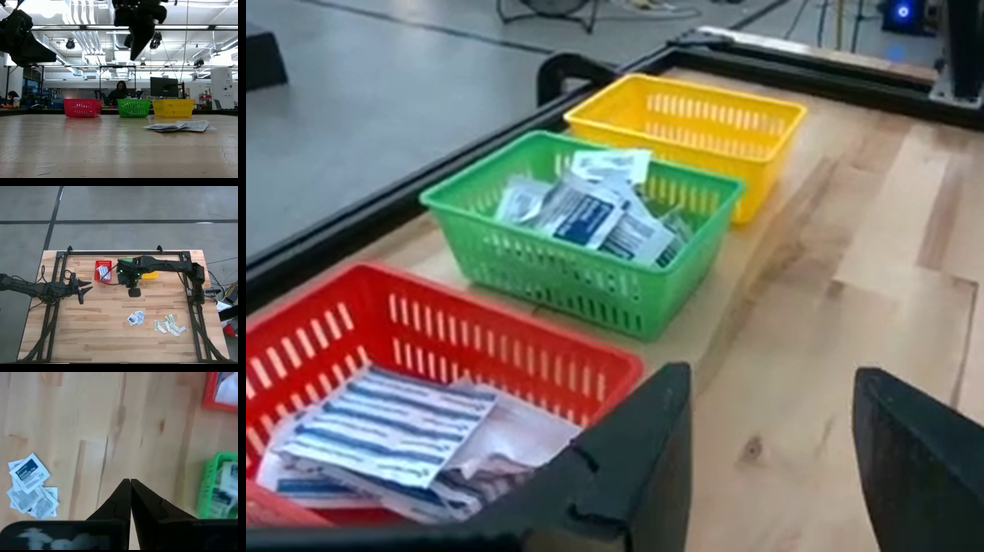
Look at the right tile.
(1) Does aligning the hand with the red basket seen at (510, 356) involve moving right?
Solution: No
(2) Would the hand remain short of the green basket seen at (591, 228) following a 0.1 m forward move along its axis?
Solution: Yes
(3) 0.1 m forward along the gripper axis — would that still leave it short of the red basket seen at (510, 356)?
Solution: Yes
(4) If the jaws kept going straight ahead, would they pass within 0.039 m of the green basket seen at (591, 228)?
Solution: No
